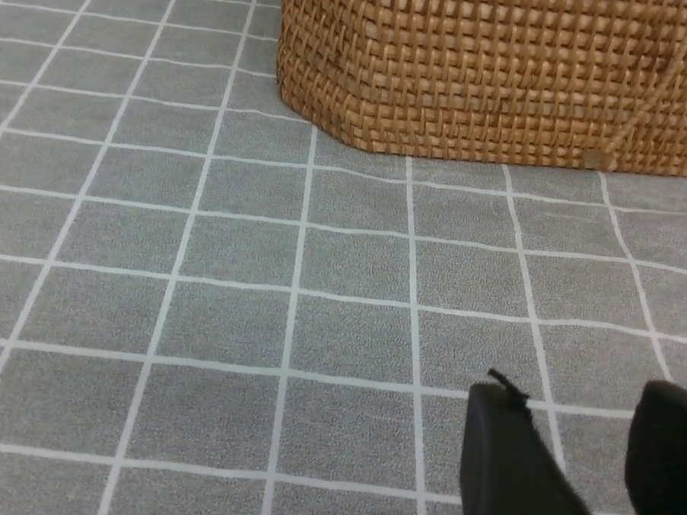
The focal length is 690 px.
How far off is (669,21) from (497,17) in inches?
2.82

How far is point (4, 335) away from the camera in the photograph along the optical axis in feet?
0.780

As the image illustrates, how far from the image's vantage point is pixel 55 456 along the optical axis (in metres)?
0.211

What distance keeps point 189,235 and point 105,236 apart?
3.4 centimetres

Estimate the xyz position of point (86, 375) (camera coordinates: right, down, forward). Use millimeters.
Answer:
(-88, 40, 232)

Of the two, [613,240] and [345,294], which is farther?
[613,240]

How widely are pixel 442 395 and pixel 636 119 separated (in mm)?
159

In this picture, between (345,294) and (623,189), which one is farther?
(623,189)

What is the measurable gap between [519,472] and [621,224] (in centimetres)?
26.5

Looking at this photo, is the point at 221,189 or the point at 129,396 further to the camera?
the point at 221,189

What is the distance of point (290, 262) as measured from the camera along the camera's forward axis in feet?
0.920

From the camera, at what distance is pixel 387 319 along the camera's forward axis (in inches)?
10.51

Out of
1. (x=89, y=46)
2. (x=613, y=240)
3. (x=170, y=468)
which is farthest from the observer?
(x=89, y=46)

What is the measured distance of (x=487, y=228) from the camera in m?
0.310

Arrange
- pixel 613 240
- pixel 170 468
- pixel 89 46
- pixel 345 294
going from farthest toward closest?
pixel 89 46 > pixel 613 240 > pixel 345 294 > pixel 170 468

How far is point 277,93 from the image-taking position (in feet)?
1.182

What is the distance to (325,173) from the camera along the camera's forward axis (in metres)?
0.322

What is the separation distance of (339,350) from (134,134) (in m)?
0.152

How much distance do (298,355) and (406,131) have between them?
131mm

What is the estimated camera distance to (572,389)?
257mm

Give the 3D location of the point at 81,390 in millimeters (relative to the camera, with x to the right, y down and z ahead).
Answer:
(-88, 45, 228)

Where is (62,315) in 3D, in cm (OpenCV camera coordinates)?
(-10.3, 2.1, 24.7)

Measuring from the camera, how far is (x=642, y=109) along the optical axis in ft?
1.029
